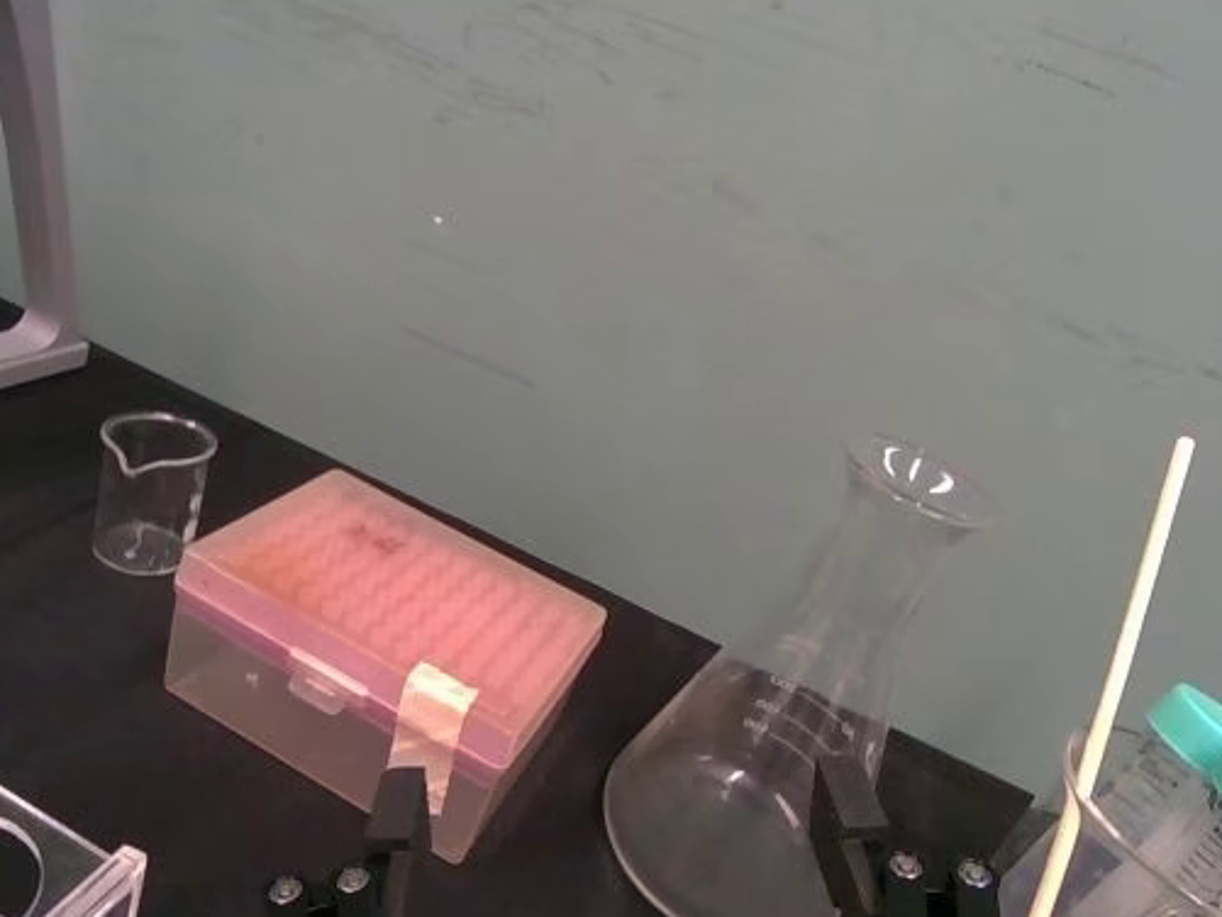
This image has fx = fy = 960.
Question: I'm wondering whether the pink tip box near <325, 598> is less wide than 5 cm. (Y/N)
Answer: N

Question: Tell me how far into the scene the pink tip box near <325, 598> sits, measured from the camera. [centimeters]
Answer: Roughly 29.3 cm

